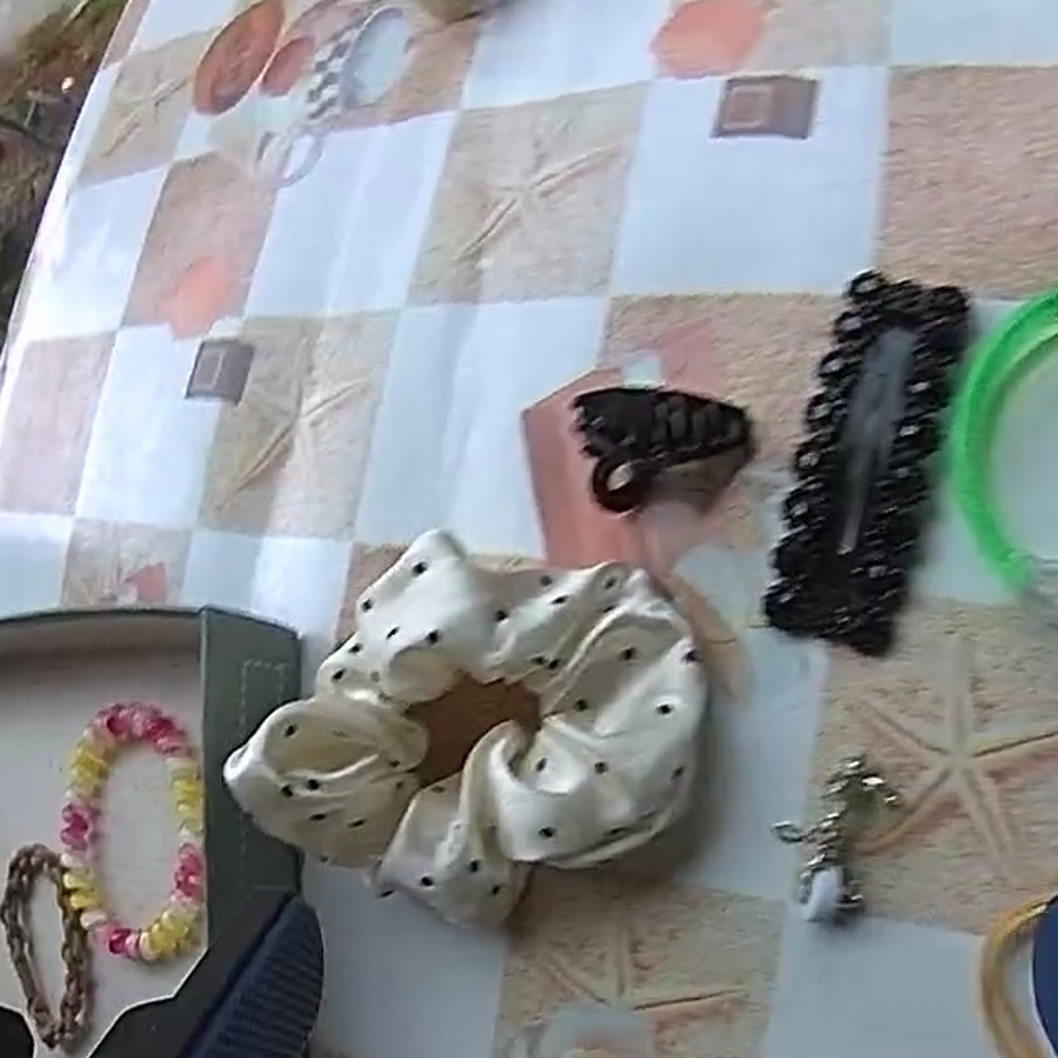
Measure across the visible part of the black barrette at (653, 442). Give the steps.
Actual span ≈ 3.6 cm
Opposite edges: (588, 456), (748, 422)
Span in the image = √((748 - 588)² + (456 - 422)²) = 164 px
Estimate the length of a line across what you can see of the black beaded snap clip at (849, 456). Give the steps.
Actual span ≈ 2.7 cm
Opposite edges: (801, 445), (929, 475)
Span in the image = √((929 - 801)² + (475 - 445)²) = 131 px
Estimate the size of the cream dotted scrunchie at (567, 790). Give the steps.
Actual span ≈ 8.7 cm
Opposite edges: (378, 879), (633, 569)
Span in the image = √((633 - 378)² + (879 - 569)²) = 401 px
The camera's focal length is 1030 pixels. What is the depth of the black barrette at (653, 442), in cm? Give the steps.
Depth = focal length × actual span / span in the image = 1030 × 3.6 / 164 = 22.6 cm
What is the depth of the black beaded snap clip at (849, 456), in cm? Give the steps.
Depth = focal length × actual span / span in the image = 1030 × 2.7 / 131 = 21.2 cm
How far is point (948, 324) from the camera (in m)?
0.205
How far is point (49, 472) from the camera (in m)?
0.313
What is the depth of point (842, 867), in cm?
20.0
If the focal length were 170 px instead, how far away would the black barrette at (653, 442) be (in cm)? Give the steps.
Depth = focal length × actual span / span in the image = 170 × 3.6 / 164 = 3.7 cm
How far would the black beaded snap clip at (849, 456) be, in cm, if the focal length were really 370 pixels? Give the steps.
Depth = focal length × actual span / span in the image = 370 × 2.7 / 131 = 7.6 cm
